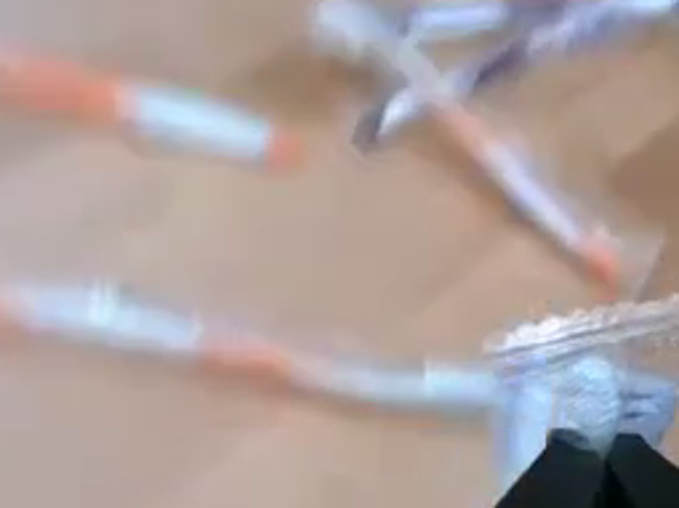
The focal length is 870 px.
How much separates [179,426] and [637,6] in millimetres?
345

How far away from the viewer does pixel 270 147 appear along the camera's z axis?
1.229 feet

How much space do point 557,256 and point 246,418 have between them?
0.151 metres

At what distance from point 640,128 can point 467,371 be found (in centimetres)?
19.7

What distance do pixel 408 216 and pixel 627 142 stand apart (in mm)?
135

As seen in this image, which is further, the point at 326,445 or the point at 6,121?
the point at 6,121

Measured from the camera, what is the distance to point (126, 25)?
0.410 metres

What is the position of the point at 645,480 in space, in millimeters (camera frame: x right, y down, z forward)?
(31, 23, 83)

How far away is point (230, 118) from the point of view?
37.8 cm

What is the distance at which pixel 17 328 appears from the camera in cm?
30.2

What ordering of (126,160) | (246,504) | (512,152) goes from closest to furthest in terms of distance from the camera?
1. (246,504)
2. (126,160)
3. (512,152)

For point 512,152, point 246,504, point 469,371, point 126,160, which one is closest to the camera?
point 246,504

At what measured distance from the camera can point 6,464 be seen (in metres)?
0.272

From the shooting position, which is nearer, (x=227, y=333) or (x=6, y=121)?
(x=227, y=333)

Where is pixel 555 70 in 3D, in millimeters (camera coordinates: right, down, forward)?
(113, -97, 447)

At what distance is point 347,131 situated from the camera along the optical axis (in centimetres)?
38.9

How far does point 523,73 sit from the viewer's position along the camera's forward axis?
440 millimetres

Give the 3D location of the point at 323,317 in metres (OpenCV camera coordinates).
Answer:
(-0.005, 0.024, 0.322)

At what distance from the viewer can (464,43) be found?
44.1 cm

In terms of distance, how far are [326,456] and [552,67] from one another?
25.7cm

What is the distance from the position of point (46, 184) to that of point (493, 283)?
0.560 feet

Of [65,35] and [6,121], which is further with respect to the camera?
[65,35]

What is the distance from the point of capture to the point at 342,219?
0.355m
